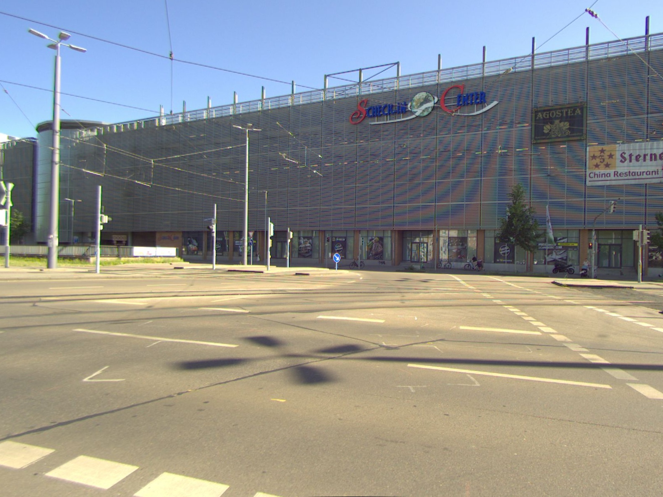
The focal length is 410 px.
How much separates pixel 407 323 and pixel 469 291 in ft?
24.2

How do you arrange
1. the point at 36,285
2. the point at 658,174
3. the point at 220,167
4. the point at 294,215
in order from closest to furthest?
the point at 36,285, the point at 658,174, the point at 294,215, the point at 220,167

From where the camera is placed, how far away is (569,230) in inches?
1686

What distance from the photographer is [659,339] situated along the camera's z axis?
6656 millimetres

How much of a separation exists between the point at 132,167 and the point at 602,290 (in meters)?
77.3

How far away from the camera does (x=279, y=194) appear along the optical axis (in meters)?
60.3

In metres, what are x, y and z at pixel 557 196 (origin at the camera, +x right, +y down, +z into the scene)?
(24.61, -5.37, 42.79)

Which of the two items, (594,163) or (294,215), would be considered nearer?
(594,163)

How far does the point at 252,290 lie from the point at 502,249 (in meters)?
39.3

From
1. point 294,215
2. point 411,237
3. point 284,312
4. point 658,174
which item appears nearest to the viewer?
point 284,312

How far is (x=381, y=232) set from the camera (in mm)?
52839

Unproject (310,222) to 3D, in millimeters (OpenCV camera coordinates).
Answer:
(-2939, -3465, 57662)

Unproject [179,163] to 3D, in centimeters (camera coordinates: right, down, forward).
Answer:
(-2658, -1427, 7378)

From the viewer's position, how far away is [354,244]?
5464 centimetres

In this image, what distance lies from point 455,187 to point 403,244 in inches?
393

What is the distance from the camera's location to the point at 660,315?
30.3 ft

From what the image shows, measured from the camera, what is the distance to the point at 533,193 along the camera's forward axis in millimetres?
43917

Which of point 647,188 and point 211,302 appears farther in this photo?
point 647,188

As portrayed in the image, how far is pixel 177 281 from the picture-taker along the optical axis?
1679cm

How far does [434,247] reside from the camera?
49.5 m

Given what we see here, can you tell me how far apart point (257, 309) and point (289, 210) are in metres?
50.4

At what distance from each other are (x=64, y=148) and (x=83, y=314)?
9046cm

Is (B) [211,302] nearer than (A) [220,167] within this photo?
Yes
